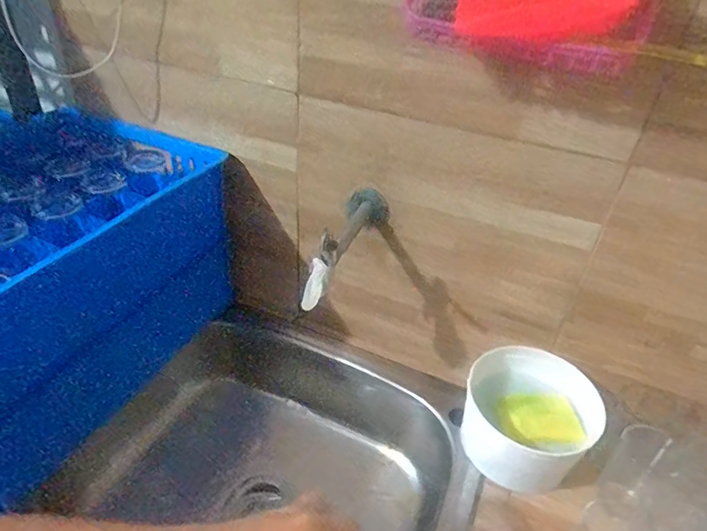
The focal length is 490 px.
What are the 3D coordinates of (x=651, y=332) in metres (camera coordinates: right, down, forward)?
(0.375, 0.085, 0.622)

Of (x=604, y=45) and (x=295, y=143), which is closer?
(x=604, y=45)

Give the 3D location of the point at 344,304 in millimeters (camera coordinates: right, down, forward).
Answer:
(-15, 65, 817)

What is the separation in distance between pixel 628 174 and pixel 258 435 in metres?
0.699

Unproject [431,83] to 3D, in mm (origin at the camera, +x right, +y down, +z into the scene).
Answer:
(91, -210, 571)

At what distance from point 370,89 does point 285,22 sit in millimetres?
130

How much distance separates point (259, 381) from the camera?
90.9 cm

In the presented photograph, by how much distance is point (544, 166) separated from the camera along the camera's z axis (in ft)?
1.856

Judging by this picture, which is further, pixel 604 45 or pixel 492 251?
pixel 492 251

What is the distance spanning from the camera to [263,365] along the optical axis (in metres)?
0.894

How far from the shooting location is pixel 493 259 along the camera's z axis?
0.649 m

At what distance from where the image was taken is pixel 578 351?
0.680 metres

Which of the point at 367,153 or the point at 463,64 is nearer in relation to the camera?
the point at 463,64

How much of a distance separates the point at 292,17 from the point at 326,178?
21.0cm

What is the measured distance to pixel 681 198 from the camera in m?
0.527

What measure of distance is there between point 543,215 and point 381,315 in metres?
0.312

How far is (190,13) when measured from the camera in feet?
2.212

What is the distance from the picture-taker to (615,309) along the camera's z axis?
2.056ft

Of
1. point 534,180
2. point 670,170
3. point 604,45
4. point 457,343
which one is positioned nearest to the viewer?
point 604,45

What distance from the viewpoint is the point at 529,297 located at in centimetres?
66.4

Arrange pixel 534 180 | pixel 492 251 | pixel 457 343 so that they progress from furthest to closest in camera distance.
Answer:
pixel 457 343 → pixel 492 251 → pixel 534 180

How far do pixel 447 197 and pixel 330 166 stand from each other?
172 mm

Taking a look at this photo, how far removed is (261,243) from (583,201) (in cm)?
49.7
